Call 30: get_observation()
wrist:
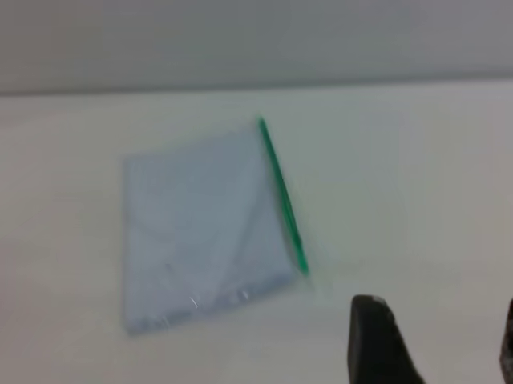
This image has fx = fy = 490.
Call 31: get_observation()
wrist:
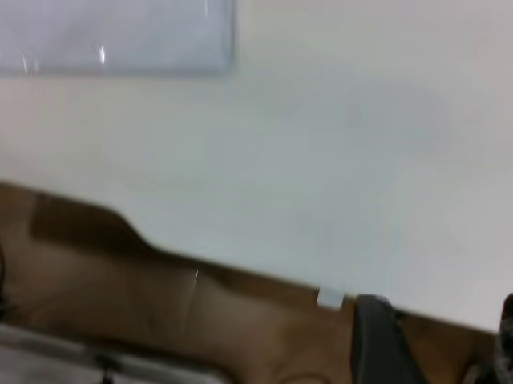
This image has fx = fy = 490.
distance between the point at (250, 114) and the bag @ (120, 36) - 13.7 cm
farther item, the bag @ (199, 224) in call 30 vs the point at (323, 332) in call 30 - the bag @ (199, 224) in call 30
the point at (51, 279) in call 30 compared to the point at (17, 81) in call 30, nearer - the point at (51, 279) in call 30
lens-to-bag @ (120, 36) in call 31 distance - 44.1 cm
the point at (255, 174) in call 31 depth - 43.5 cm
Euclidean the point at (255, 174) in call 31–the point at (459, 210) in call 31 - 17.9 cm
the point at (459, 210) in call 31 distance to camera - 42.2 cm
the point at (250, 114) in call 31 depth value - 43.3 cm
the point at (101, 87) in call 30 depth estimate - 68.8 cm
